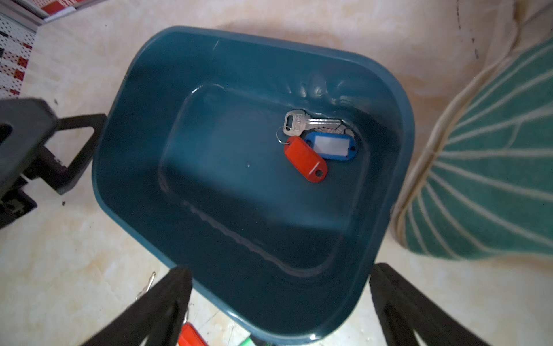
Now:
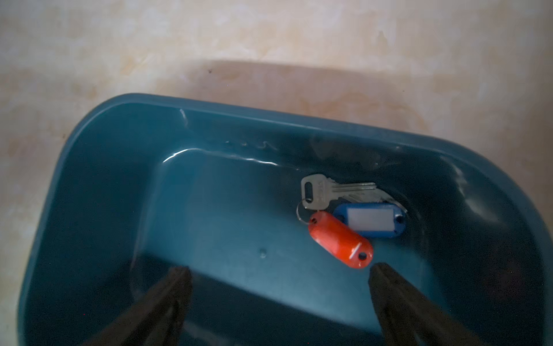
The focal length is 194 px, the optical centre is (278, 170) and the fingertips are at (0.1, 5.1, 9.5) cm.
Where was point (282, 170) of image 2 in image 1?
[274, 105]
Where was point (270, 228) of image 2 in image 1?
[257, 147]
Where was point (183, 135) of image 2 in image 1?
[209, 70]
